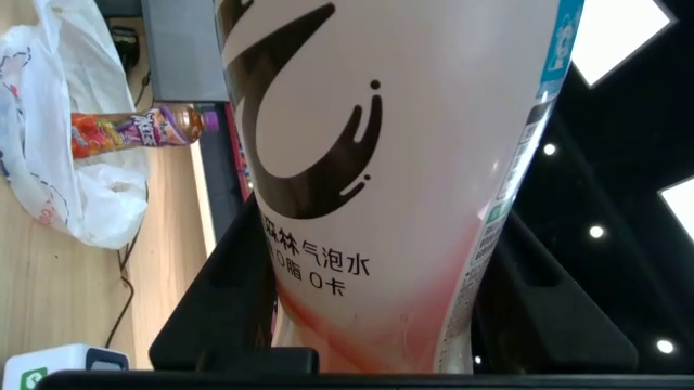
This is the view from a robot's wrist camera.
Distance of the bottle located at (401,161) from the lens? 58 mm
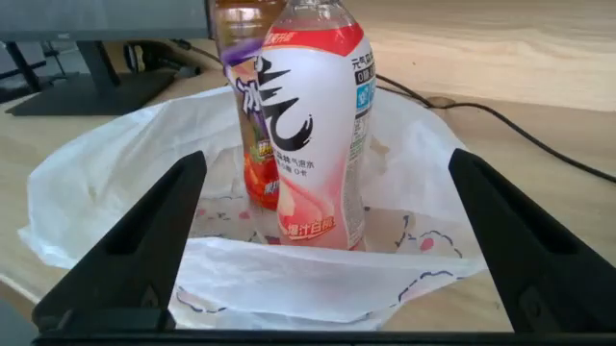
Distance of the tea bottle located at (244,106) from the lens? 244 mm
